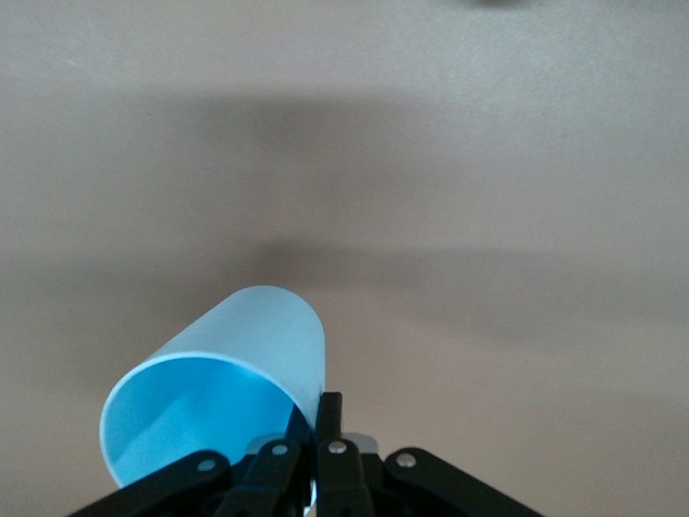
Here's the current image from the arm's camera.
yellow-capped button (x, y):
No yellow-capped button in this image
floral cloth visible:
No
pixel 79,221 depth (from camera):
318 mm
